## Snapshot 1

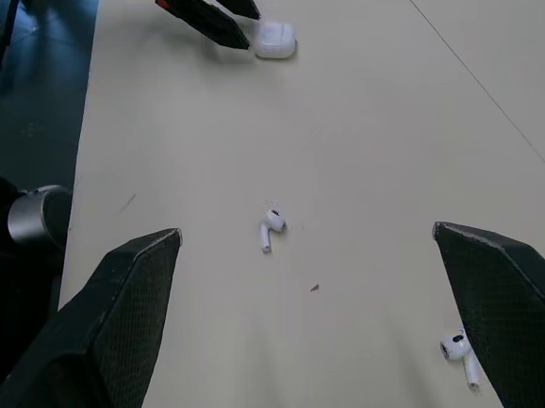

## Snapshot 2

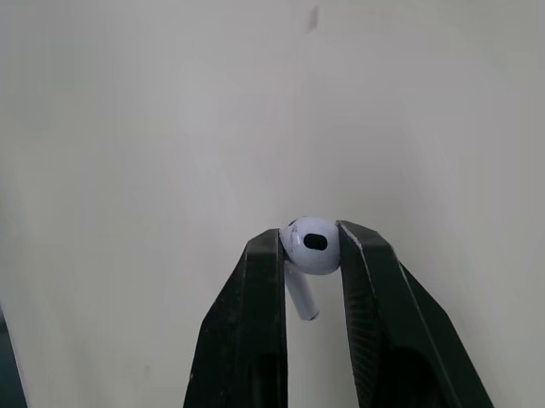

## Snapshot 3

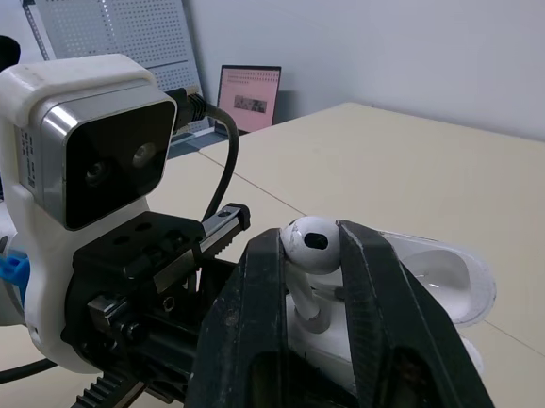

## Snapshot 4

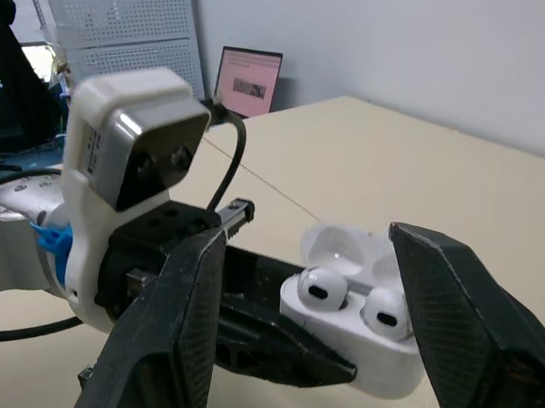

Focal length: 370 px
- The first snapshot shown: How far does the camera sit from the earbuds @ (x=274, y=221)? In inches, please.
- Around 10.1 in
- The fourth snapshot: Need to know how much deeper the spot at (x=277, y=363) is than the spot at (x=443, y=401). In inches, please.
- Around 1.6 in
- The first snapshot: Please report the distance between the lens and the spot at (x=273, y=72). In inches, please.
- Around 14.1 in
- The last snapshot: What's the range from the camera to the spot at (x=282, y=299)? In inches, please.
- Around 4.8 in
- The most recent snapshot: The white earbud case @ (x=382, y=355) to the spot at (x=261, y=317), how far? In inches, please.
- Around 1.5 in
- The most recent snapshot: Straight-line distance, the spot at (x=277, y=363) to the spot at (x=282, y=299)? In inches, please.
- Around 0.8 in
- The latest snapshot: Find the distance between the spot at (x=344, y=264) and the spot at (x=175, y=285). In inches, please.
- Around 2.9 in
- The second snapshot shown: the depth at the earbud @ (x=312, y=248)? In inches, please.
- Around 3.6 in
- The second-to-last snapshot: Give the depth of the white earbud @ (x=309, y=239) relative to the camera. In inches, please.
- Around 3.7 in
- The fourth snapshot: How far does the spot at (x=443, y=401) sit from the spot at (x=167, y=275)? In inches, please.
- Around 2.4 in
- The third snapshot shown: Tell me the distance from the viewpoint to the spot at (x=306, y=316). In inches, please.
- Around 3.7 in
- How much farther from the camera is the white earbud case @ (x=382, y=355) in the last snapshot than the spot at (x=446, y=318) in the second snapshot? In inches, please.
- 1.7 in
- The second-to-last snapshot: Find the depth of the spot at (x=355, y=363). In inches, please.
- Around 2.9 in
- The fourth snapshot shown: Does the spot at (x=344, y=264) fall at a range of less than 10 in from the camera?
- Yes
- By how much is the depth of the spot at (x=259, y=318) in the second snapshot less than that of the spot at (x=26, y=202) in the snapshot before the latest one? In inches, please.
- 1.8 in
